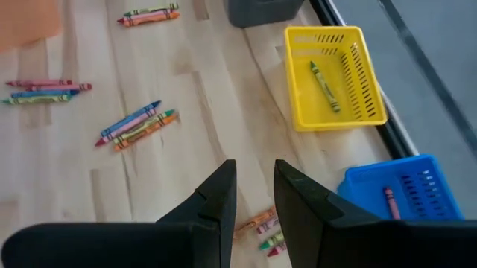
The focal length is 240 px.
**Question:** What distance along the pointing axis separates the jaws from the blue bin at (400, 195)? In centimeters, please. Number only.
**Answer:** 17.7

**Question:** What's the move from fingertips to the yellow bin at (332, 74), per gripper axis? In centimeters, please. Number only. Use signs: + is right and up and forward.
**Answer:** [+13.6, +0.9, +29.3]

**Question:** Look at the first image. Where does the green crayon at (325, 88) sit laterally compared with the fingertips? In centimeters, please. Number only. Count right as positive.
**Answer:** +11.8

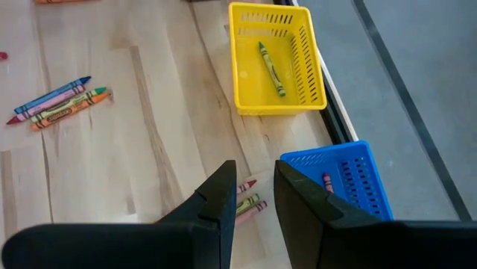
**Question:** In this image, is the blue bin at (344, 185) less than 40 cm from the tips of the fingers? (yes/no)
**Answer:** yes

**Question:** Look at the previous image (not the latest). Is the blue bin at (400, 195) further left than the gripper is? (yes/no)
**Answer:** no

